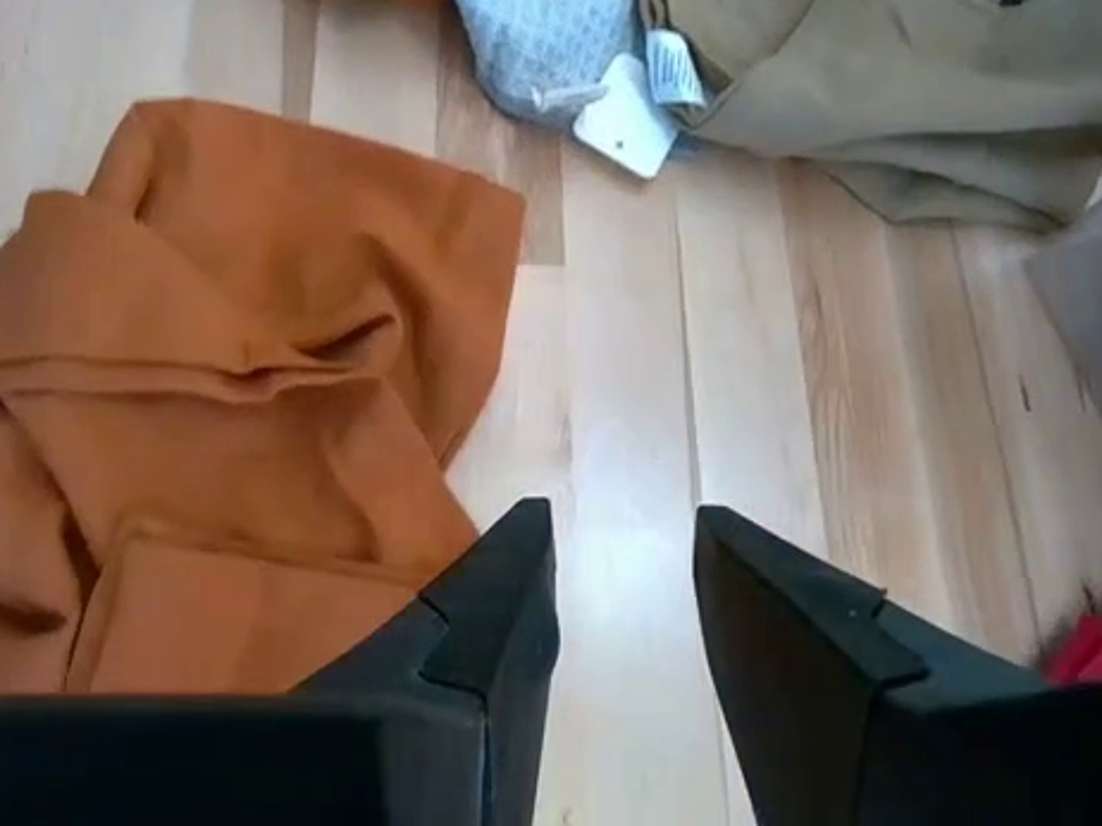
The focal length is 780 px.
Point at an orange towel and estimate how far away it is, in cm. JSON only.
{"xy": [172, 397], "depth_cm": 19.5}
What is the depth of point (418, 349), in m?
0.237
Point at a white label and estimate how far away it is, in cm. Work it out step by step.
Position in the image: (621, 130)
Edges: (601, 95), (674, 141)
Span in the image = √((674 - 601)² + (141 - 95)²) = 86 px
Real span ≈ 3.2 cm
Depth = focal length · real span / span in the image = 780 · 3.2 / 86 = 29.0 cm
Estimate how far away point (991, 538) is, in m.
0.275
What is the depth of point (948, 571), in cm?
26.8
